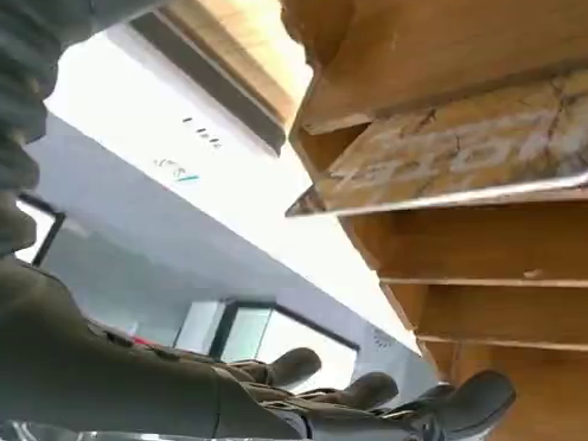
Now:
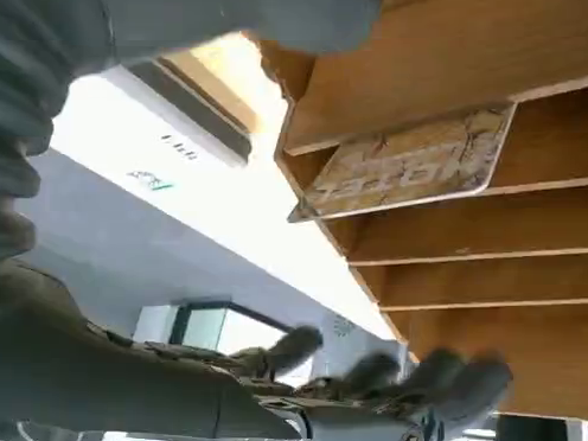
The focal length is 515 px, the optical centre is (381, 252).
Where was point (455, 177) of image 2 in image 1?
[542, 157]
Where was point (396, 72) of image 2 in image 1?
[455, 24]
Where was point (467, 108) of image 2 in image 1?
[556, 66]
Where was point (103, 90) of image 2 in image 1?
[116, 61]
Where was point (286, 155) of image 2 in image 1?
[304, 134]
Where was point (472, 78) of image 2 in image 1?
[567, 24]
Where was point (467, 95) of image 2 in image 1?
[559, 46]
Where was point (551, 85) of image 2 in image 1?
out of view
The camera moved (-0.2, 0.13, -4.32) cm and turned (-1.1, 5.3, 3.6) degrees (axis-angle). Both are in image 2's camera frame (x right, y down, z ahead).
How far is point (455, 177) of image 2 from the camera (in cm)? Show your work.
In image 1: (542, 157)
Lens distortion: small
Without the rotation = (542, 157) rotated by (1.1, -5.3, -3.6) degrees = (485, 141)
Parallax in y = 141 − 177 = -36 px
Pixels from centre = 141 − 252 = -111 px
Depth = (focal length × move down − pixels from centre × move ahead) / parallax = (515 × 0.13 − (-111) × (-4.32)) / (-36) = (66.95 − 479.52) / (-36) = -412.57 / (-36) = 11.5 cm
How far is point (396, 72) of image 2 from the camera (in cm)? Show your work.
In image 1: (455, 24)
Lens distortion: small
Without the rotation = (455, 24) rotated by (1.1, -5.3, -3.6) degrees = (393, 11)
Parallax in y = 11 − 72 = -61 px
Pixels from centre = 11 − 252 = -241 px
Depth = (focal length × move down − pixels from centre × move ahead) / parallax = (515 × 0.13 − (-241) × (-4.32)) / (-61) = (66.95 − 1041.12) / (-61) = -974.17 / (-61) = 16.0 cm
